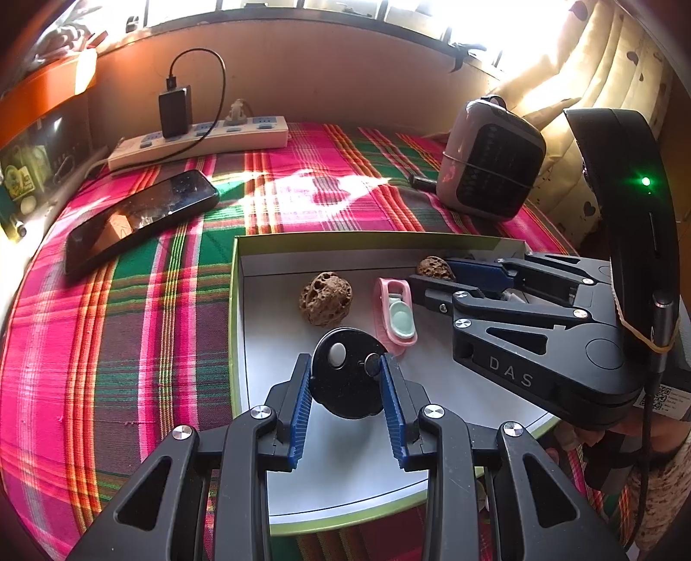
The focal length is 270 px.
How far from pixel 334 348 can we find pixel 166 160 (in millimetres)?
322

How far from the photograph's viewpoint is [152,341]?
127mm

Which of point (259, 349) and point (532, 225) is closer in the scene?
point (259, 349)

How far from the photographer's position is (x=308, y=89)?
0.357 metres

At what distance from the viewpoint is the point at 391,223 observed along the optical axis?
0.232m

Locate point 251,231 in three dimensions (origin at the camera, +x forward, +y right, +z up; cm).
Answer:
(19.3, -7.2, 4.7)

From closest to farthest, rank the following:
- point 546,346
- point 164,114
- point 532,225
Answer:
point 546,346 < point 164,114 < point 532,225

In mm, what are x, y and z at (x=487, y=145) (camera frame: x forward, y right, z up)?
(203, 139, 144)

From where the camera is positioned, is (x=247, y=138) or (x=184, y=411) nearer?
(x=184, y=411)

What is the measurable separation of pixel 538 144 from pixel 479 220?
0.119 meters

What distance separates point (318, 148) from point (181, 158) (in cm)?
18.2

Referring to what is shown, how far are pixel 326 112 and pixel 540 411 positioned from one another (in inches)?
20.32

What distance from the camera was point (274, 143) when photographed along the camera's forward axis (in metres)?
0.289

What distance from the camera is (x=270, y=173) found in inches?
9.92

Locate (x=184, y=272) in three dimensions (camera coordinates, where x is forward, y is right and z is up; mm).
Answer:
(159, -111, 14)

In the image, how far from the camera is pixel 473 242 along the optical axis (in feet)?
0.624

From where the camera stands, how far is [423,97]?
398 mm

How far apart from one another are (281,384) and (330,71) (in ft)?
1.579

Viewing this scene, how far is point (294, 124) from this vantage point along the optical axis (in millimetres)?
366

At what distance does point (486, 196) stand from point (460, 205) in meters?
0.033

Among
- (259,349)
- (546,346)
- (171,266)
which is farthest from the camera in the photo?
(171,266)

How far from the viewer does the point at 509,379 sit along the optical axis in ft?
0.266

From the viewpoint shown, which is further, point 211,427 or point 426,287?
point 426,287
